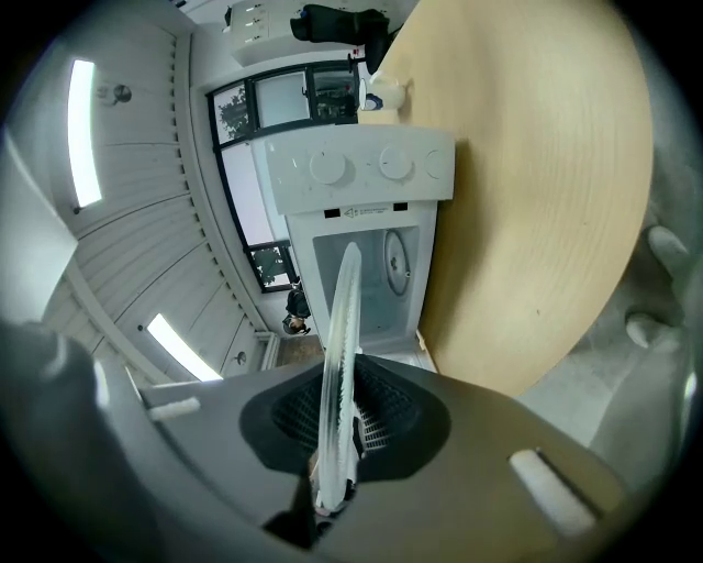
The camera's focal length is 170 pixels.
What's the distance to pixel (462, 172) from the camera position in meters? Just the number.
0.177
What's the distance to pixel (387, 197) from the camera position in meters? Just the number.
0.197
What's the distance to pixel (203, 300) from the camera position in meters? Just the number.
1.769
What's the distance to pixel (402, 135) from the camera position in meters? Just the number.
0.156
